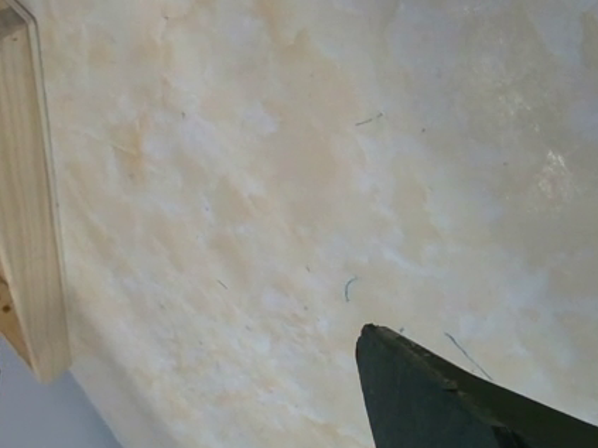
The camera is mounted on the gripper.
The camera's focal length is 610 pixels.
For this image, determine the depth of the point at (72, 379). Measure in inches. 35.3 inches
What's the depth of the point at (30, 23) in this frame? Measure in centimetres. 32.3 centimetres
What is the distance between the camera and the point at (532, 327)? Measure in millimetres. 213 millimetres
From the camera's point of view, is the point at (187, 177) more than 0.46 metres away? no
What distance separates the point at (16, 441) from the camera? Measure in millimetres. 834 millimetres
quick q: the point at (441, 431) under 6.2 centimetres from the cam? no
